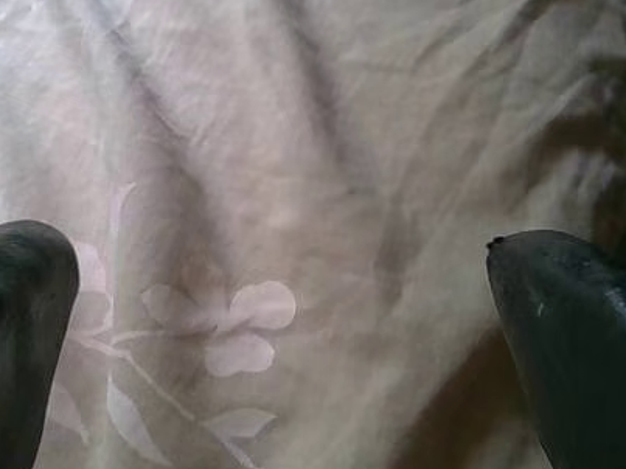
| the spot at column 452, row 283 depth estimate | 17.3 centimeters |
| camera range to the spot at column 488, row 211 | 18.5 centimeters |
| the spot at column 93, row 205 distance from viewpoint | 19.6 centimeters |
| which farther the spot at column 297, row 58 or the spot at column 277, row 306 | the spot at column 297, row 58 |
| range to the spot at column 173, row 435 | 15.9 centimeters |
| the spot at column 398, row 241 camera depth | 17.9 centimeters |
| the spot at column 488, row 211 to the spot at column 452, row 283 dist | 2.7 centimeters |
